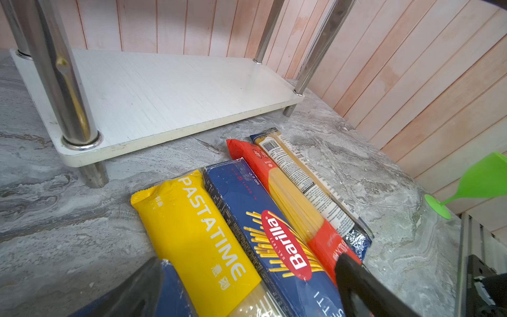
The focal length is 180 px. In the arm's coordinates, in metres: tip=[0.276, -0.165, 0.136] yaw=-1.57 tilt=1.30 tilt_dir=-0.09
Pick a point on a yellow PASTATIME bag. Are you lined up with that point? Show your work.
Yellow PASTATIME bag: pixel (191, 234)
Going straight down, the gripper lands at: (212, 306)
Error right in the picture ≈ -0.031 m
Error up in the picture ≈ 0.056 m
Picture right, in the arm's axes = (cos(yaw), sin(yaw)) = (cos(-1.57), sin(-1.57)) = (0.001, -1.000)
Picture up, in the arm's axes = (-sin(yaw), cos(yaw)) = (1.000, 0.001)
Move = error right × picture right + error up × picture up = -0.031 × (0.001, -1.000) + 0.056 × (1.000, 0.001) = (0.056, 0.031) m
Target = tip + move = (0.276, -0.165) + (0.056, 0.031) = (0.332, -0.134) m
Length of the move = √(0.056² + 0.031²) = 0.064 m
Lined up (within 0.02 m)? 0.064 ≥ 0.02, so no
